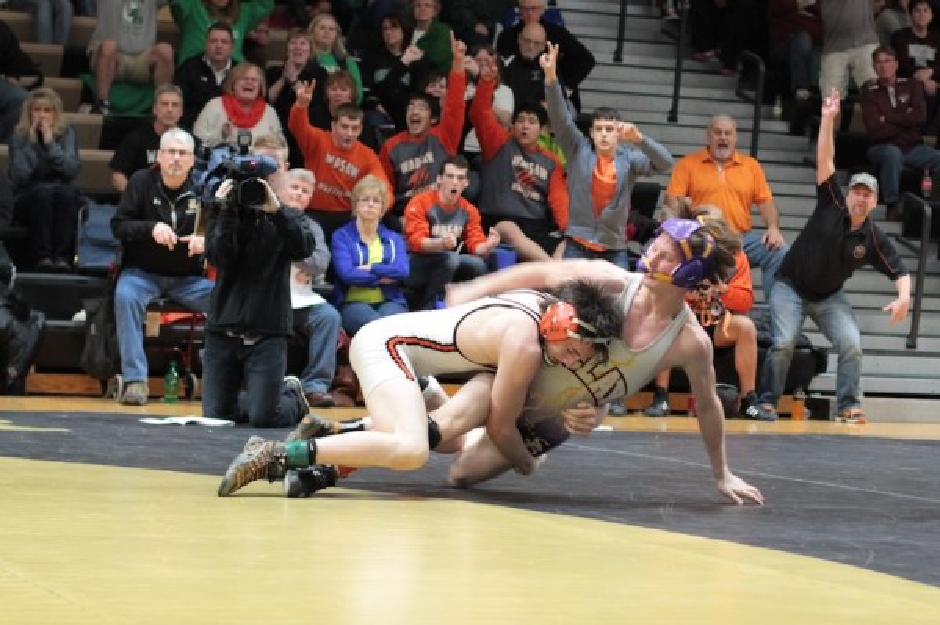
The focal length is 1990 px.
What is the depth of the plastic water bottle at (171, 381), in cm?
1077.3
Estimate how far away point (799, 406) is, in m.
12.398
